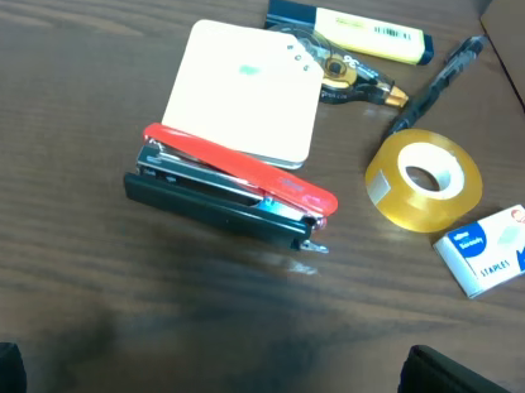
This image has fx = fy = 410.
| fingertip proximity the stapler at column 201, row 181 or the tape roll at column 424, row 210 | stapler |
